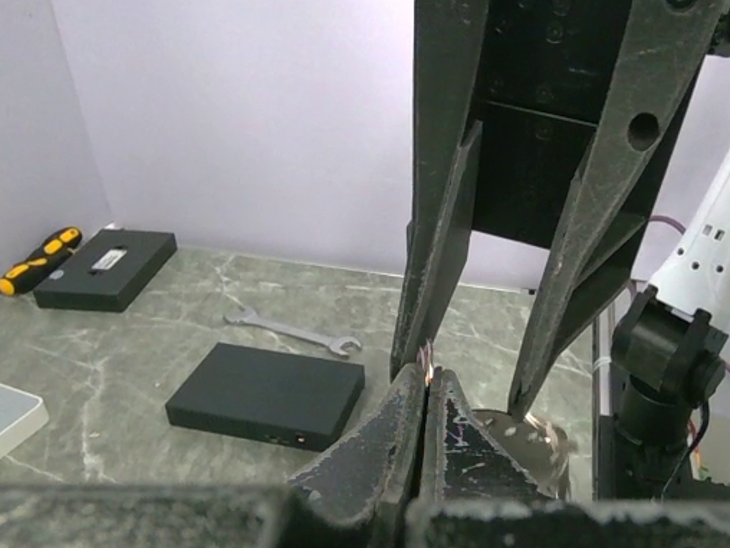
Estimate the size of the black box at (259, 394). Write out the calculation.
Actual size ≈ 16.2 cm
Edge pixels: (185, 383), (351, 409)
Apparent size = √((351 − 185)² + (409 − 383)²) = 168 px
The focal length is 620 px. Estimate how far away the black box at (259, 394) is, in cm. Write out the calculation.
Depth = focal length × actual size / apparent size = 620 × 16.2 / 168 = 59.8 cm
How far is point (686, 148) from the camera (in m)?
0.729
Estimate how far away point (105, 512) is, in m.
0.033
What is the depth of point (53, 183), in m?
0.803
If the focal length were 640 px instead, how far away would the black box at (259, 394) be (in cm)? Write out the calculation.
Depth = focal length × actual size / apparent size = 640 × 16.2 / 168 = 61.7 cm
